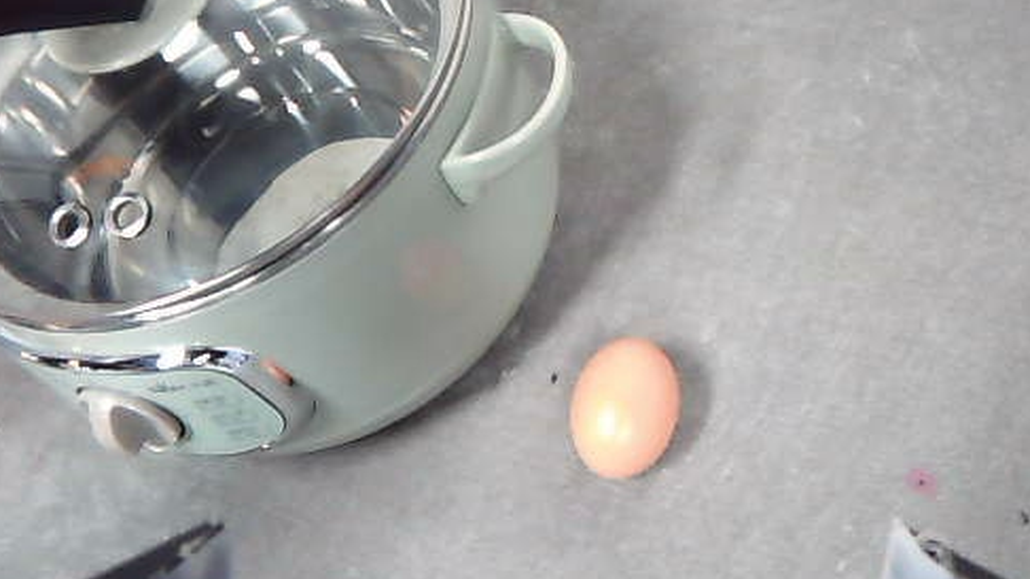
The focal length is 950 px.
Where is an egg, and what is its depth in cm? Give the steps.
Location: (626, 406)
Opposite edges: (625, 338), (625, 478)
Size in the image = 478 - 338 = 140 px
True size: about 5.6 cm
Distance = focal length * true size / size in the image = 950 * 5.6 / 140 = 38.0 cm
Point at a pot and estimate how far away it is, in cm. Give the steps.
Location: (418, 283)
Opposite edges: (132, 25), (454, 380)
Size in the image = sqrt((454 - 132)^2 + (380 - 25)^2) = 479 px
True size: about 17.5 cm
Distance = focal length * true size / size in the image = 950 * 17.5 / 479 = 34.7 cm
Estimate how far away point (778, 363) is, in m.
0.399
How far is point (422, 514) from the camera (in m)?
0.408
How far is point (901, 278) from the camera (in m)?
0.401
